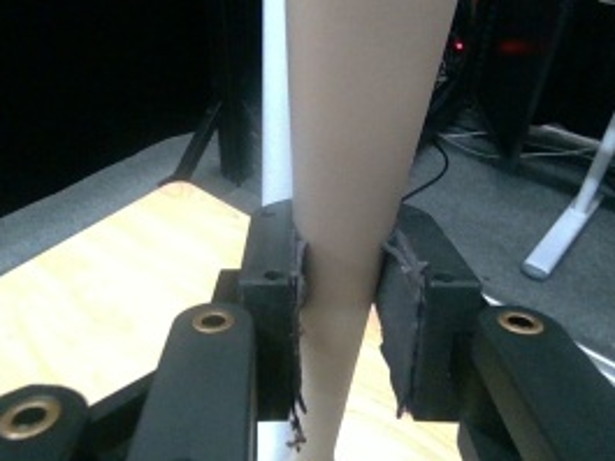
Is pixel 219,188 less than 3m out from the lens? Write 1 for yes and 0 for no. 1
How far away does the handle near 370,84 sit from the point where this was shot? Around 0.07m
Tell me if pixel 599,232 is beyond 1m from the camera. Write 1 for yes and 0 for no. 1
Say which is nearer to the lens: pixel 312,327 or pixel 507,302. Pixel 312,327
